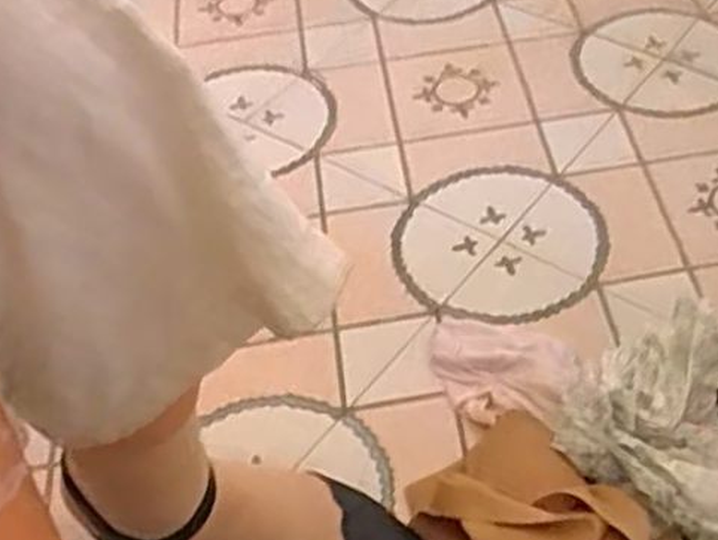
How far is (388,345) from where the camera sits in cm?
76.4

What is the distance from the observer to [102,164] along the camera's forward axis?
33.0cm

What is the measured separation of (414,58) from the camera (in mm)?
990

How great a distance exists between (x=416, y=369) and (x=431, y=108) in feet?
1.010

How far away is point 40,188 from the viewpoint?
1.036 feet

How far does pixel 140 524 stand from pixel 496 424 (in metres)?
0.246

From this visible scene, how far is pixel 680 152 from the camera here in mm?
862

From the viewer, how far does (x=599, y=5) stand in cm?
103.2

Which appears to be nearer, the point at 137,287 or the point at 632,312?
the point at 137,287

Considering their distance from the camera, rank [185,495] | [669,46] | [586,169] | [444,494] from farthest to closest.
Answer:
[669,46]
[586,169]
[444,494]
[185,495]

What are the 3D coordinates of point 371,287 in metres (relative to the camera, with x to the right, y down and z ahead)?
(0.012, 0.014, 0.805)

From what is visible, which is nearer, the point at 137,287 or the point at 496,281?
the point at 137,287

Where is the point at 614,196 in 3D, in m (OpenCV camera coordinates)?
(0.221, -0.064, 0.839)

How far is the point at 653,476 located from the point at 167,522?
285mm

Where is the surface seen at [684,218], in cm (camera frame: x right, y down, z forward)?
(27.5, -4.4, 81.1)

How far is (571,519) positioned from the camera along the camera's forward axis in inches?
22.22

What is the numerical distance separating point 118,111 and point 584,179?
59.7cm

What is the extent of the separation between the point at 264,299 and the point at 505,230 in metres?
0.488

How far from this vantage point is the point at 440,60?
3.239 ft

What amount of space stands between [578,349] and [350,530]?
0.218 meters

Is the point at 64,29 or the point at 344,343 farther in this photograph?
the point at 344,343

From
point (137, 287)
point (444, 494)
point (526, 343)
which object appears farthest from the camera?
point (526, 343)

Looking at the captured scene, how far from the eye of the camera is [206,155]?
338 millimetres
